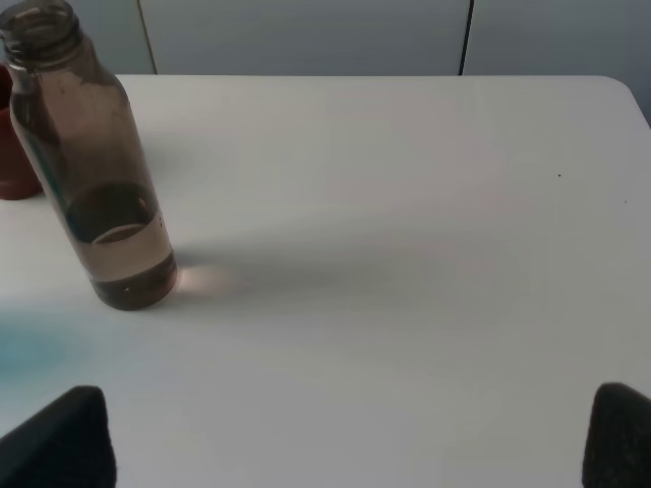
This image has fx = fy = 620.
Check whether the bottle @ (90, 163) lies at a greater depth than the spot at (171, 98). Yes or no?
no
